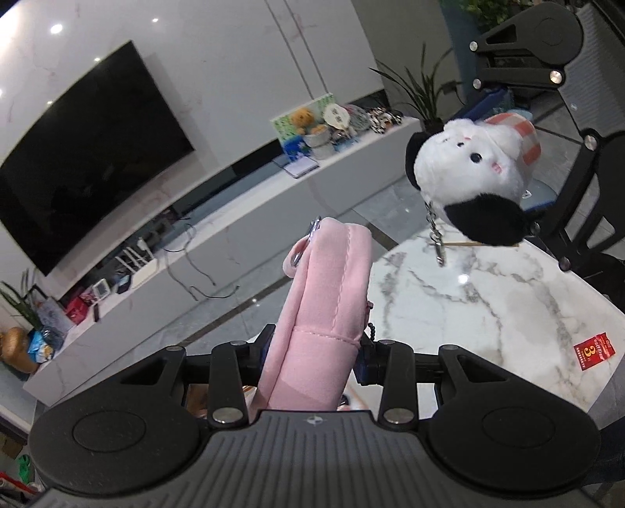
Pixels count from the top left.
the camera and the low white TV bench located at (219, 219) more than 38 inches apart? yep
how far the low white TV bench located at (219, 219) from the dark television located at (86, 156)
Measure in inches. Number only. 31.0
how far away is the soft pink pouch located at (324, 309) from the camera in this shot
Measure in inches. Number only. 4.1
